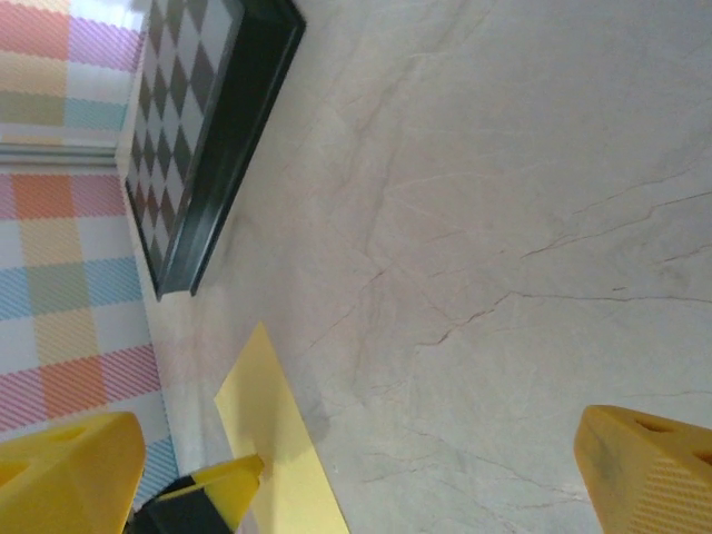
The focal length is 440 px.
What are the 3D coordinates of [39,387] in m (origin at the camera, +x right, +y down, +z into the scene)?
(-0.511, 0.195, 0.709)

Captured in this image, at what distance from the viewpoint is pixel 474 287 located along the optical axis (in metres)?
0.201

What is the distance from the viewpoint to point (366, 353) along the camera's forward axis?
0.892 feet

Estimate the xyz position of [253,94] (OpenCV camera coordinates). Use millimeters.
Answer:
(-70, -125, 310)

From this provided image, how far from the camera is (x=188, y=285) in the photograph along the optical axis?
0.504 meters

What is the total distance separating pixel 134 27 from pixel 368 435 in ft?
2.015

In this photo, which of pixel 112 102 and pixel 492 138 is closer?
pixel 492 138

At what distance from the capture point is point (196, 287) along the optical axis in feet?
1.683

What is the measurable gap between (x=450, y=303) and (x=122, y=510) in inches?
6.32

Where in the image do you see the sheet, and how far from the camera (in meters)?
[275,439], 0.395 meters

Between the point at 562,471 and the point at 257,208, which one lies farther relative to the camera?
the point at 257,208

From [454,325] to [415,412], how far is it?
62mm

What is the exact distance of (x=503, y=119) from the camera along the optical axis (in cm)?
17.9

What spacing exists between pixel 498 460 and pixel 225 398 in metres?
0.357

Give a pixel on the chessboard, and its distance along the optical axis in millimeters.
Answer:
(184, 145), 370 millimeters

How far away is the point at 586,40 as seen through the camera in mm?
150

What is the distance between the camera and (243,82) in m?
0.299

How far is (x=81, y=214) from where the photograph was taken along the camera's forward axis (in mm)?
819

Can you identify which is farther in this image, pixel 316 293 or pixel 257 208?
pixel 257 208
